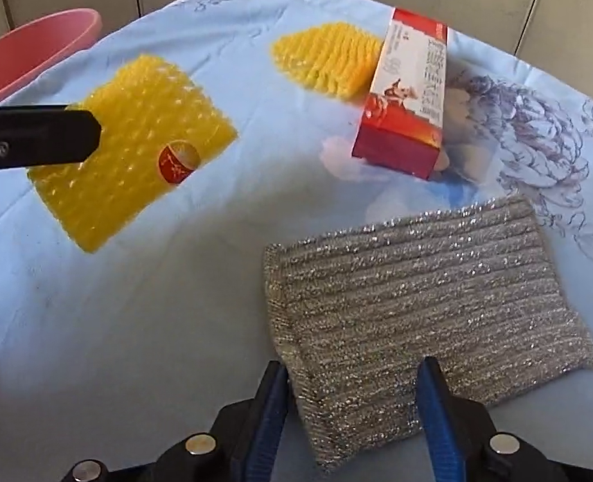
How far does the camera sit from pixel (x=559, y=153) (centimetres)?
About 20.7 cm from the camera.

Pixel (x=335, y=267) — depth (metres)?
Approximately 0.150 m.

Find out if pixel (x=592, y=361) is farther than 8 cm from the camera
yes

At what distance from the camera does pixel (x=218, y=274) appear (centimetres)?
I'd estimate 15.3 cm.

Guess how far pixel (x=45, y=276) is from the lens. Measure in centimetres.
Roughly 15.2 cm.

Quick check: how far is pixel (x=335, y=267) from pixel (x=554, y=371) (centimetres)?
I get 9.7 cm.

